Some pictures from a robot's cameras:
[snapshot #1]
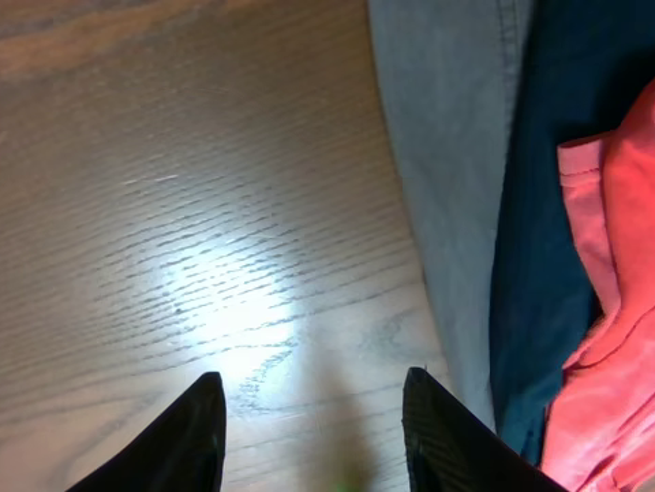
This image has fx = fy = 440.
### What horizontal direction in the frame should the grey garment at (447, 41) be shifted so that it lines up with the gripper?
left

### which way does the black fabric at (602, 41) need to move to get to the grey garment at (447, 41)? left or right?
left

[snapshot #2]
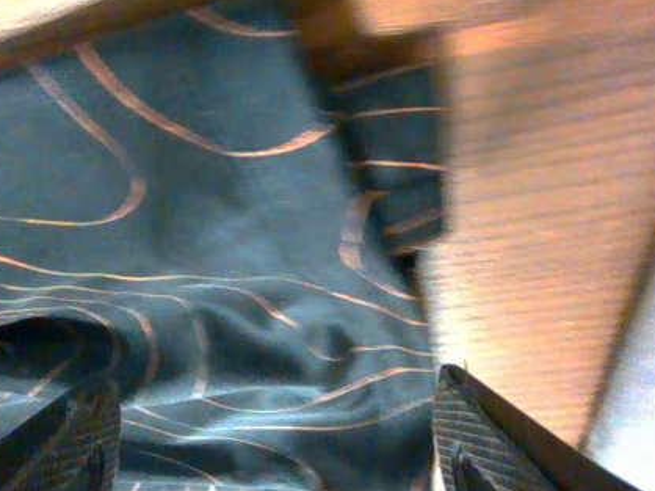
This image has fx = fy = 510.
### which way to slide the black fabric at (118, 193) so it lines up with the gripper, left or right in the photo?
right

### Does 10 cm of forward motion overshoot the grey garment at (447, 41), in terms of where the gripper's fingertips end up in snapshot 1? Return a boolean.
false

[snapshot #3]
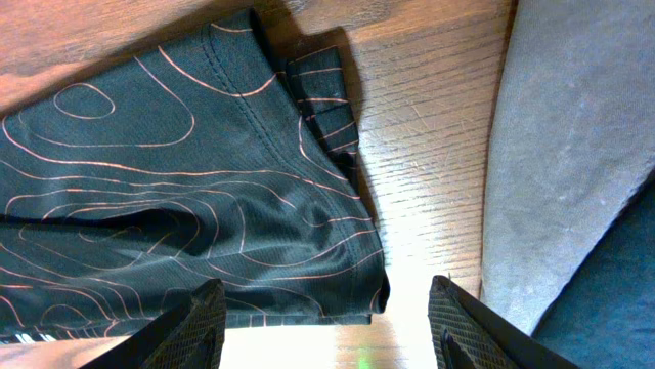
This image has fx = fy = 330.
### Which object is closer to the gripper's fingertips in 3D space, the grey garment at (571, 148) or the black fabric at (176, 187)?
the black fabric

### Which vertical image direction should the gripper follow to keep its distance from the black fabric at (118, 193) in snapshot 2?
down

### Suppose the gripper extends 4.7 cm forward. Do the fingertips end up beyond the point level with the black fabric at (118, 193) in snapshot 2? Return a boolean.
true

